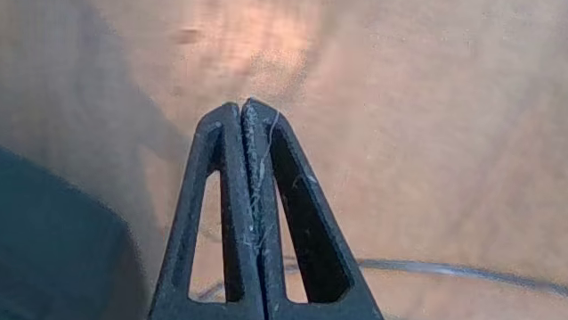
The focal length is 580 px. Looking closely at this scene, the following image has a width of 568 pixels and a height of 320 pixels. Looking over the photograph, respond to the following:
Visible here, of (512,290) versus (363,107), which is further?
(512,290)

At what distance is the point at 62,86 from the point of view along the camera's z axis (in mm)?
468

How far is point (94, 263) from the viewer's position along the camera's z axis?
1.436 feet

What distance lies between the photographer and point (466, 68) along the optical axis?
0.447 m

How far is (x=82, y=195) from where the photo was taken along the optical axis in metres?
0.490

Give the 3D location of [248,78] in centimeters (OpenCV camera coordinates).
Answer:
(-3.0, -6.4, 45.8)

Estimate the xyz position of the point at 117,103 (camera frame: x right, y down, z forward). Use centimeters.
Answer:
(-14.5, -4.8, 47.9)

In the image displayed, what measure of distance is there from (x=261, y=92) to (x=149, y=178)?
0.485ft

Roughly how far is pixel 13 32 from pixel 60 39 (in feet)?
0.127

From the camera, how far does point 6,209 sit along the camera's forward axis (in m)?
0.407

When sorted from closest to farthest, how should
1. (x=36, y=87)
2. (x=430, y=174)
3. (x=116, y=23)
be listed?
1. (x=116, y=23)
2. (x=36, y=87)
3. (x=430, y=174)

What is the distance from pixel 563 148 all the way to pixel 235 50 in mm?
272

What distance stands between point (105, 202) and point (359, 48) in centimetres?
29.1

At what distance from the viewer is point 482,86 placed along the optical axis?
45.7 centimetres

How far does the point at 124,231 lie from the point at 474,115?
0.310 meters

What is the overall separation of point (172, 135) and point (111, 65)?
0.084 metres

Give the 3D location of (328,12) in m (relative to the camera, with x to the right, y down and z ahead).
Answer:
(0.029, -0.106, 0.420)

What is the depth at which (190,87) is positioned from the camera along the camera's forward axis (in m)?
0.465

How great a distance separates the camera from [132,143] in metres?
0.506

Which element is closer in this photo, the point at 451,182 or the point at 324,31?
the point at 324,31

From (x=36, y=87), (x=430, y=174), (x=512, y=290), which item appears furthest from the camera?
(x=512, y=290)

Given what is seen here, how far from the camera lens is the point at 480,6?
0.415 meters
